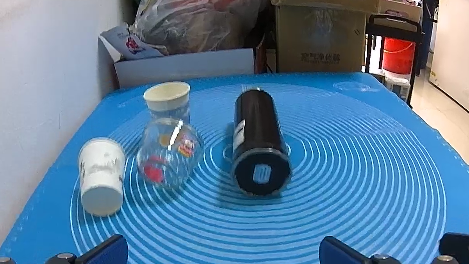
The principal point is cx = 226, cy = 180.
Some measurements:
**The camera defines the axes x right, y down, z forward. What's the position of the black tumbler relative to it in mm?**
(38, -30, 326)

